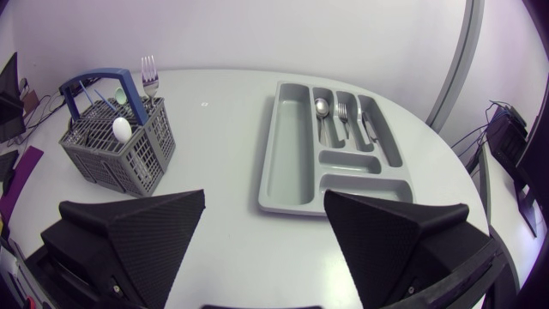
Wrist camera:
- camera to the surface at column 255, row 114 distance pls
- 48.7 centimeters from the camera.
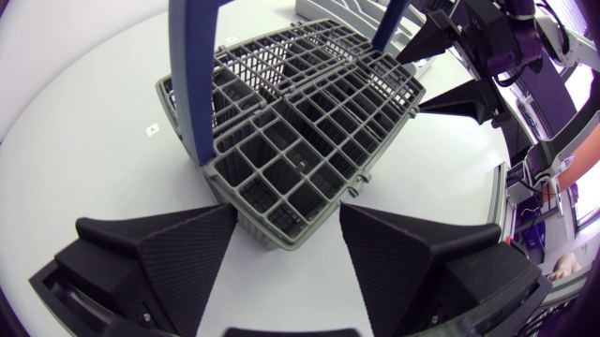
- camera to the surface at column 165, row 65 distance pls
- 29.7 centimeters from the camera.
